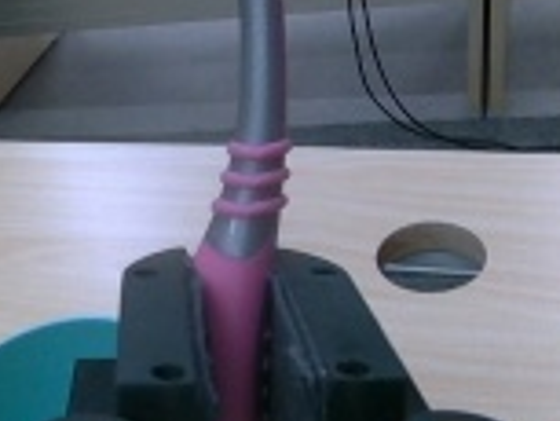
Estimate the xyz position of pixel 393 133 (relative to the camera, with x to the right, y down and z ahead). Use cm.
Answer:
(20.9, -14.4, 158.3)

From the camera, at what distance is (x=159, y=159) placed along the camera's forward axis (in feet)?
1.61

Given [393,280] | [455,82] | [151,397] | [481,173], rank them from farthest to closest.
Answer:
[455,82], [481,173], [393,280], [151,397]

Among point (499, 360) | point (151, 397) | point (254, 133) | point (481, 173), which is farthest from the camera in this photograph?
point (481, 173)

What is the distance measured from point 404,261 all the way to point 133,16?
4.250 ft

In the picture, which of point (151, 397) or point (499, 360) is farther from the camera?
point (499, 360)

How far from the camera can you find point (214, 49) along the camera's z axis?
1.94 m

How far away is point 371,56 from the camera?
5.139ft

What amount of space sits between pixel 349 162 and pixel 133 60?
5.330ft

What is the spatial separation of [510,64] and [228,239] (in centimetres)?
169.4

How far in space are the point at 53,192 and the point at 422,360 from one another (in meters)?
0.25

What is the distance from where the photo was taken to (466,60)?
1531mm

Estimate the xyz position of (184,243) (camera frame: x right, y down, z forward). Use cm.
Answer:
(-5.2, 1.8, 42.3)

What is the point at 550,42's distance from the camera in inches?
68.74

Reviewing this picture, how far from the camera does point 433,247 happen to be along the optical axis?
414mm

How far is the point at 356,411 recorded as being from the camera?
0.08m

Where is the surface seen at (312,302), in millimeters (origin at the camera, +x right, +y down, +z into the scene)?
(4, 11, 93)

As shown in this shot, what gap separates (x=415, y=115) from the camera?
1.61m

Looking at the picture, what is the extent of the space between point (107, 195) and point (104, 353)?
9.23 inches

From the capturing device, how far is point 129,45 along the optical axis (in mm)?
2048

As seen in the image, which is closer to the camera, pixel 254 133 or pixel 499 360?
pixel 254 133

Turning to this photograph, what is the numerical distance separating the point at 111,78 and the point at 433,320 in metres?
1.69
